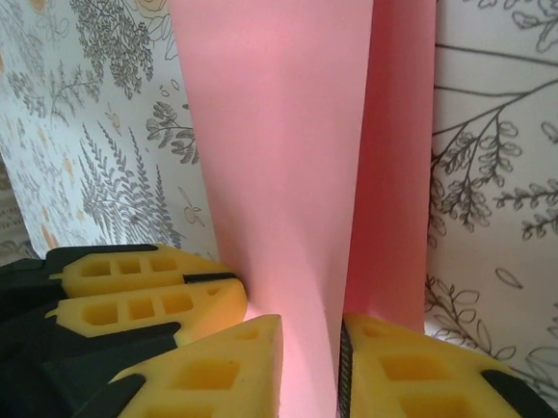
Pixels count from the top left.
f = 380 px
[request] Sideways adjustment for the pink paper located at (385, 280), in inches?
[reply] 0.8 inches right.
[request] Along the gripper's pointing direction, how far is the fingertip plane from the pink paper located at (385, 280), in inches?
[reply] 0.3 inches.
